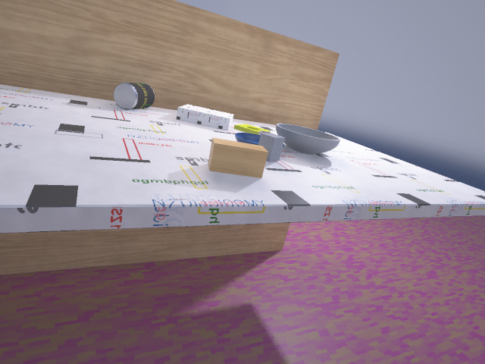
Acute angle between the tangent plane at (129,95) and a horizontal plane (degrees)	90°
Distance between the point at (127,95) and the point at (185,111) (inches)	6 inches
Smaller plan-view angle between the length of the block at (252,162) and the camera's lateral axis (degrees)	10°
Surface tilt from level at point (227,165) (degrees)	90°
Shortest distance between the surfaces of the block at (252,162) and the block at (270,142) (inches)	3 inches
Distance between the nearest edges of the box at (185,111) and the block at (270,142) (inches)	9 inches
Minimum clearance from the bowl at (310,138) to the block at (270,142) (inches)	4 inches
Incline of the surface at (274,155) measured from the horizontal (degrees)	89°
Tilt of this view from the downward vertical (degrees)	71°
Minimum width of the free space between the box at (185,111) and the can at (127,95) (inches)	4 inches
